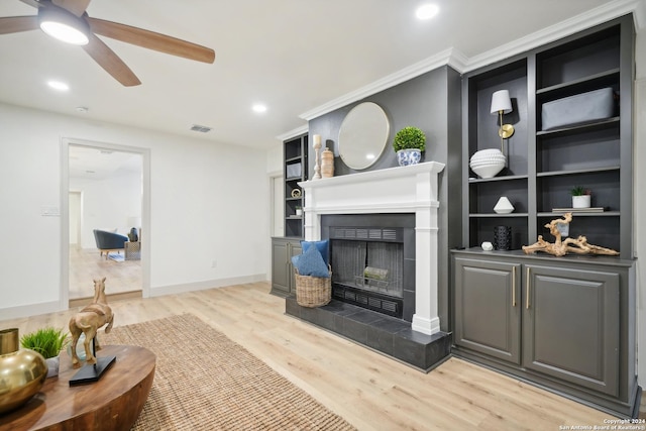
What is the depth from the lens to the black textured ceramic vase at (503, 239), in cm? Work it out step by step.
Opposite edges: (502, 225), (502, 250)
Real size across the view ≈ 20.8 cm
Size in the image = 250 - 225 = 25 px
Focal length ≈ 310 px
Depth = focal length × real size / size in the image = 310 × 20.8 / 25 = 257.9 cm
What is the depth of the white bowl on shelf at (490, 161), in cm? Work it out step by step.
Opposite edges: (469, 163), (506, 163)
Real size across the view ≈ 31.2 cm
Size in the image = 506 - 469 = 37 px
Depth = focal length × real size / size in the image = 310 × 31.2 / 37 = 261.4 cm
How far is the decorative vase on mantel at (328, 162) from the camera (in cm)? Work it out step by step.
Opposite edges: (327, 147), (327, 177)
Real size across the view ≈ 35.9 cm
Size in the image = 177 - 147 = 30 px
Depth = focal length × real size / size in the image = 310 × 35.9 / 30 = 371.0 cm
